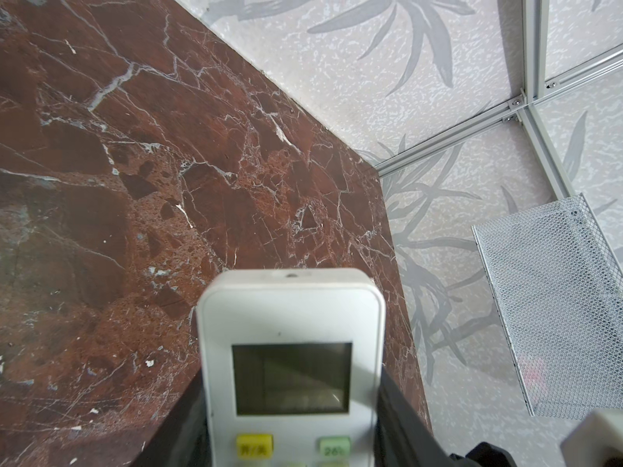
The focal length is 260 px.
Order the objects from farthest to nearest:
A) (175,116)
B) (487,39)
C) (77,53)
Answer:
(487,39), (175,116), (77,53)

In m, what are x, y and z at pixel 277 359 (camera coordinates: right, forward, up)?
(-0.010, 0.076, -0.034)

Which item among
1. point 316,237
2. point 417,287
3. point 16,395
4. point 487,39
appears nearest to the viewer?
point 16,395

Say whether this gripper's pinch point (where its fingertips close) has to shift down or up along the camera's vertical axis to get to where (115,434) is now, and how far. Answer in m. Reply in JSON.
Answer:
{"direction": "down", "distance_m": 0.086}

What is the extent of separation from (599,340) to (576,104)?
0.45m

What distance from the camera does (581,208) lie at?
1.598ft

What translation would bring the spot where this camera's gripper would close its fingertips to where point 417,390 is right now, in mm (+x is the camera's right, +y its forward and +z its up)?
(248, 522, -287)

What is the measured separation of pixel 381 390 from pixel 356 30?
21.18 inches

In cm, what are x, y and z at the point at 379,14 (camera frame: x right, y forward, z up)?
(11.2, 44.5, 34.2)

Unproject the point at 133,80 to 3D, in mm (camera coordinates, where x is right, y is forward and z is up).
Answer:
(-187, 265, 150)

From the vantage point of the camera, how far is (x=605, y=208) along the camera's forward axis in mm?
550

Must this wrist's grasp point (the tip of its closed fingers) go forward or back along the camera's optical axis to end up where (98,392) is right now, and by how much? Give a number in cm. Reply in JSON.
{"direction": "forward", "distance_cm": 8.7}

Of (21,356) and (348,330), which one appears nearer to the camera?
(348,330)

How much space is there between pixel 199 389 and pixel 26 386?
171mm

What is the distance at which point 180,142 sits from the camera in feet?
0.95

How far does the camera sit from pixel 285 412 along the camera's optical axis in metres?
0.08

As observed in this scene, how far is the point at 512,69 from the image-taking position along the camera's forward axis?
1.935 ft

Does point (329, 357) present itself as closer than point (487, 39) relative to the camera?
Yes

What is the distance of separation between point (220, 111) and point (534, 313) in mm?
677

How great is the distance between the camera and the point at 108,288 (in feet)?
0.66

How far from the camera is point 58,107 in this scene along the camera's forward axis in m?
0.21

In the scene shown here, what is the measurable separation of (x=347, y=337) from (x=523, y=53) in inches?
27.04

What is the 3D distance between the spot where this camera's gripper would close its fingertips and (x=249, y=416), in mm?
19

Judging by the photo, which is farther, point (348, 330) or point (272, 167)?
point (272, 167)

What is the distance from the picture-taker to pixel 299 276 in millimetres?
77

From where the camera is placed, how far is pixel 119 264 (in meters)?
0.21

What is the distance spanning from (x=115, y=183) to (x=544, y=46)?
711 mm
